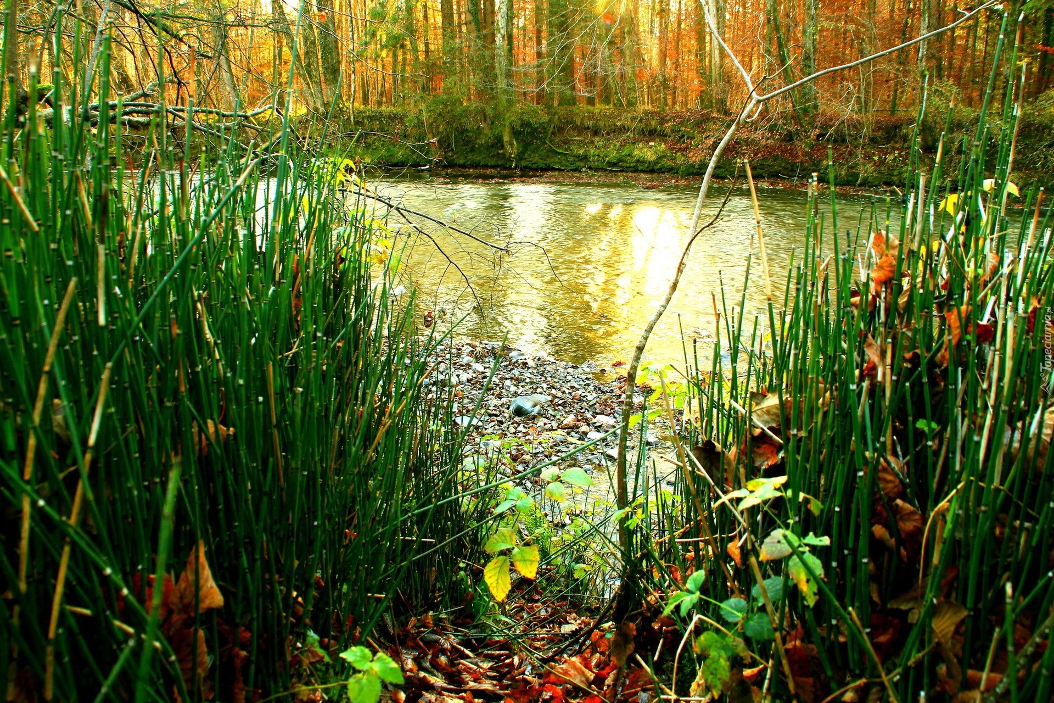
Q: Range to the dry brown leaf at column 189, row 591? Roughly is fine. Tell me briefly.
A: The depth is 1002 mm.
